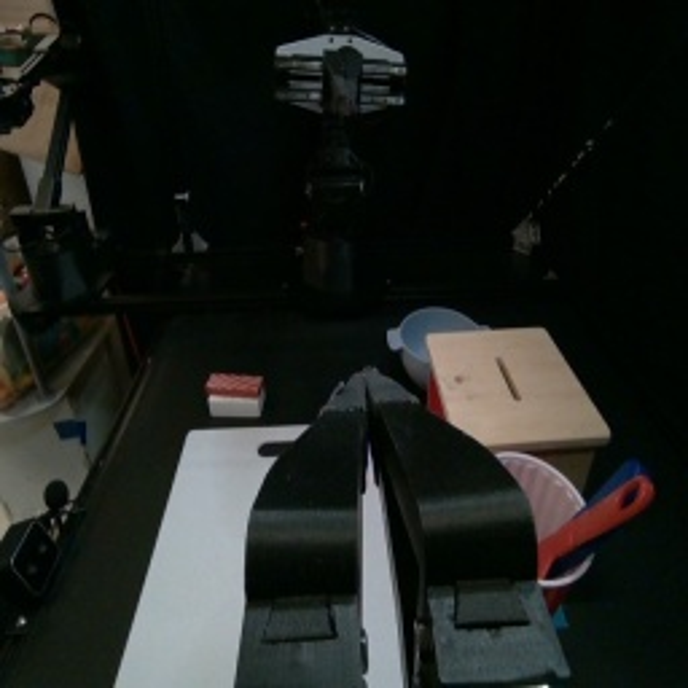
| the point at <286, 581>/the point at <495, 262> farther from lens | point at <495, 262> |
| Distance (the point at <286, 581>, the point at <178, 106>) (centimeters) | 85.8 |
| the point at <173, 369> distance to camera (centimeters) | 66.3 |
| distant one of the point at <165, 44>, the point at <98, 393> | point at <98, 393> |
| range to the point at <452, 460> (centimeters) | 8.6 |
